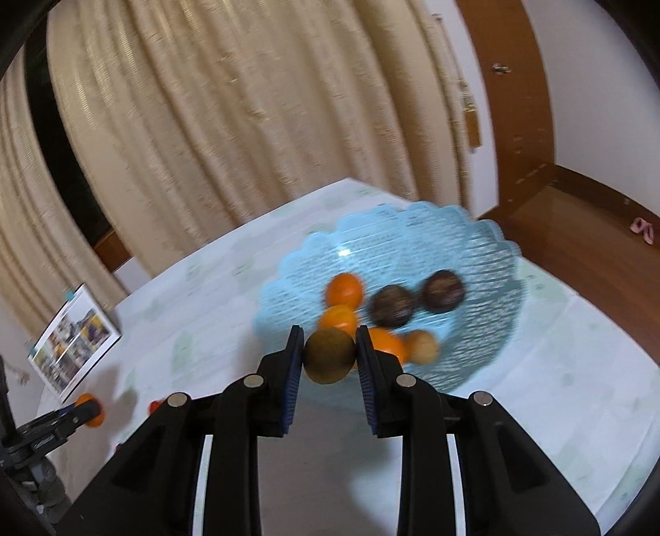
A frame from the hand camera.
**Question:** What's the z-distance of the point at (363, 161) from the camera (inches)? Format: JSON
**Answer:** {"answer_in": 29.0}

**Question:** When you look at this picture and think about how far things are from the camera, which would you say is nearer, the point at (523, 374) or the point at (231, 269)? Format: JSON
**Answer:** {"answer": "point at (523, 374)"}

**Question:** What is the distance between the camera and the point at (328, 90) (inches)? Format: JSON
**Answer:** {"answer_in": 23.1}

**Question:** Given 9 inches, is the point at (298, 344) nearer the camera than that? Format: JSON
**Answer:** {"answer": true}

